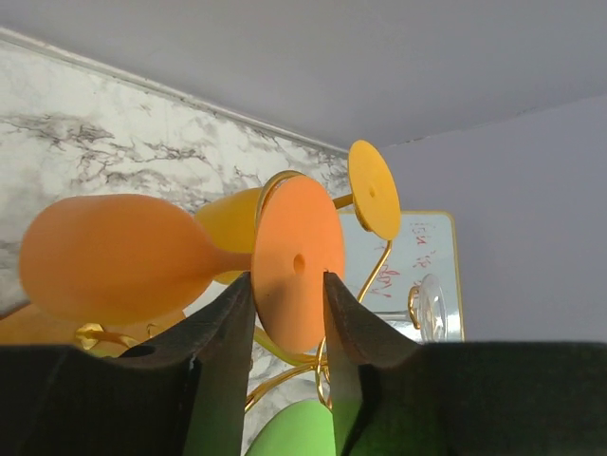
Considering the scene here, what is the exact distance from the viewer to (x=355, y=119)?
2.473ft

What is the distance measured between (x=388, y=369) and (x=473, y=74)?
0.659m

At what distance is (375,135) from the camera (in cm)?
88.4

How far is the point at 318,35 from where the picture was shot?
44.4 centimetres

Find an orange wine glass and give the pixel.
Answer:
(114, 256)

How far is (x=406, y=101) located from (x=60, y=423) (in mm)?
721

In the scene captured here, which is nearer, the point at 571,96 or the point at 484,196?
the point at 571,96

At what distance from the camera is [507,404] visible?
0.030 meters

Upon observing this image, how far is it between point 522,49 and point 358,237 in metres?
0.431

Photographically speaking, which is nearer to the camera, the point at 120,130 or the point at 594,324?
the point at 120,130

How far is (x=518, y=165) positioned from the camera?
0.816 metres

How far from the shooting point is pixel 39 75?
15.50 inches

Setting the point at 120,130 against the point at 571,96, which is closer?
the point at 120,130

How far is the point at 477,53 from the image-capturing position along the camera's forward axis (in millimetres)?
515

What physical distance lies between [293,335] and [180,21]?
1.273 feet

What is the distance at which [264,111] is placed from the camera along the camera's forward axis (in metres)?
0.669

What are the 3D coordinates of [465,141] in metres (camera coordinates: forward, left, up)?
(0.881, -0.378, 0.218)

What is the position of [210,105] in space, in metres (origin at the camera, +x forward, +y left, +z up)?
(0.590, 0.154, 0.202)
